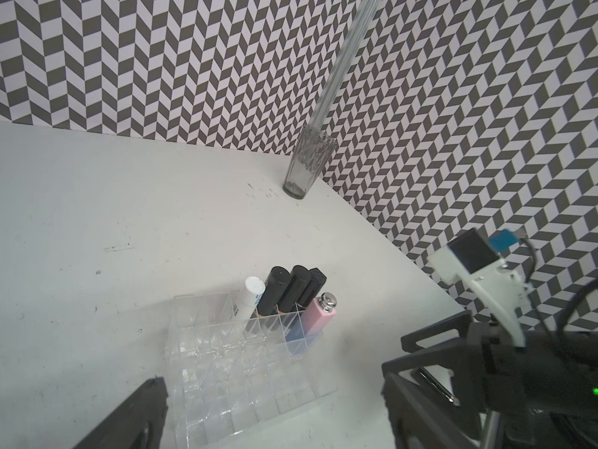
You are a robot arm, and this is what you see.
Q1. How far forward of the tool tip is the organizer at (241, 376), along the tool axis?
(a) 11.0 cm
(b) 5.8 cm
A1. (a)

Q2. Could you work out how far sideways the hand must move to line up with the organizer at (241, 376)?
(a) 2.4 cm left
(b) 2.4 cm right
A2. (a)

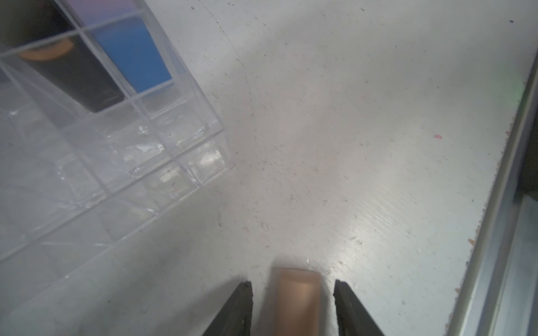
Q3. How far forward of the tool tip is the organizer at (135, 147), along the tool axis?
(a) 12.1 cm
(b) 2.6 cm
(c) 4.4 cm
(d) 7.3 cm
A3. (c)

Q4. Could you work out how far sideways the hand must move to line up with the organizer at (135, 147)?
(a) 8.8 cm left
(b) 8.8 cm right
A4. (a)

